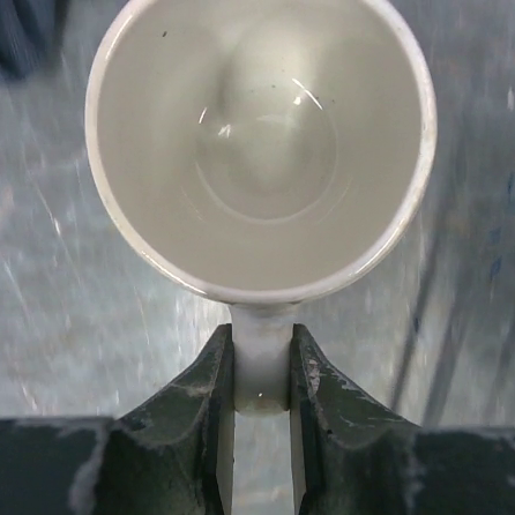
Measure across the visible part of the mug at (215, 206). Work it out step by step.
Real span ≈ 7.2 cm
Edge pixels: (105, 206), (417, 206)
Apparent span = 417 - 105 = 312 px
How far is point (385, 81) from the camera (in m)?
0.108
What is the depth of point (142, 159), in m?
0.116
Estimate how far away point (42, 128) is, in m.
0.189
